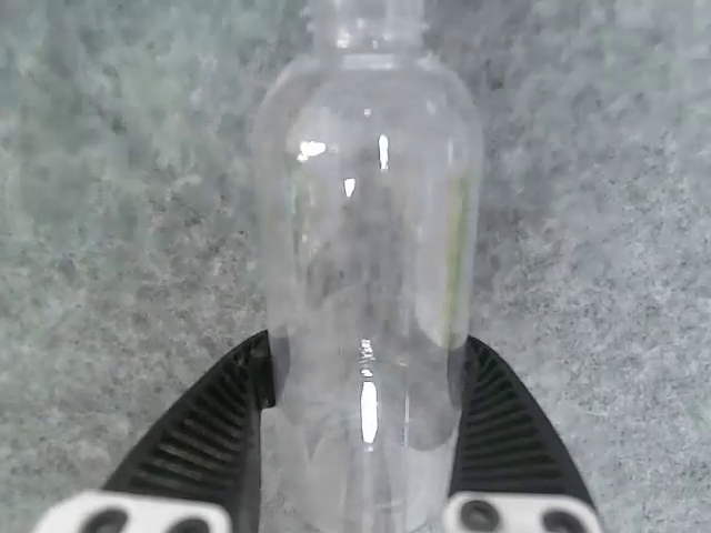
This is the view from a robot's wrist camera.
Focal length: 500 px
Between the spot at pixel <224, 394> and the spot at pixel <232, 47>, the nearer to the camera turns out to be the spot at pixel <224, 394>.
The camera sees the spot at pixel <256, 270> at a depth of fourteen centimetres.
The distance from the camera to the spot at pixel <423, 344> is thirteen centimetres.
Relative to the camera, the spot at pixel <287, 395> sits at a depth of thirteen centimetres.
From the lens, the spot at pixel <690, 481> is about sixteen centimetres away.
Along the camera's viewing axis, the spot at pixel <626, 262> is fifteen centimetres out.
